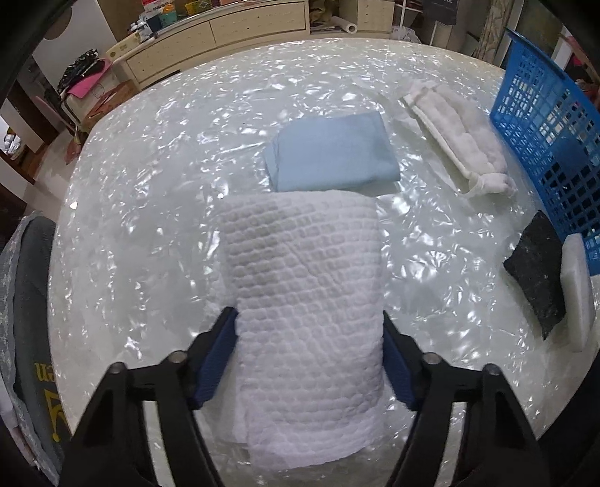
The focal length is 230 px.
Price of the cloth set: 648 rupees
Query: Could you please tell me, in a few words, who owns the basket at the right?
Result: Can't tell from the photo.
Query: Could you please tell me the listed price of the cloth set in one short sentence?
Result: The cloth set is listed at 648 rupees.
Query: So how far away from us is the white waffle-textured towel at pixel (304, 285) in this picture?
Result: approximately 10 cm
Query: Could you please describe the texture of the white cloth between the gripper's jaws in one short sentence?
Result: It has a raised, quilted texture with rows of small bumps.
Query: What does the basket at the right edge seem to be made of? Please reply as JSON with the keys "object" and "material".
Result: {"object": "basket", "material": "plastic"}
